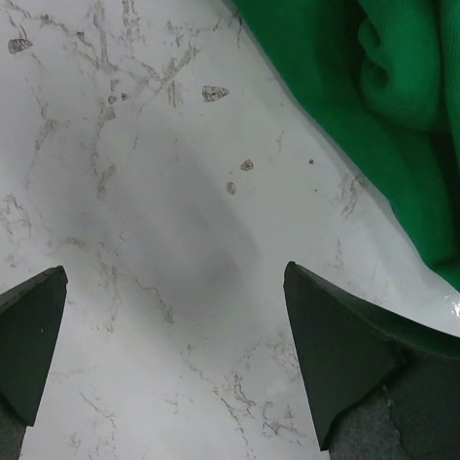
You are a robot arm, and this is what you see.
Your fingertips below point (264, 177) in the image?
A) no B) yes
B) yes
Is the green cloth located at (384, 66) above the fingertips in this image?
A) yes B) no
A) yes
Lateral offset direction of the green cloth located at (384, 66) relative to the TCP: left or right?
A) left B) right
B) right
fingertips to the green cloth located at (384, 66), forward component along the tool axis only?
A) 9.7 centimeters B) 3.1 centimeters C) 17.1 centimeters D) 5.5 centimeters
B) 3.1 centimeters
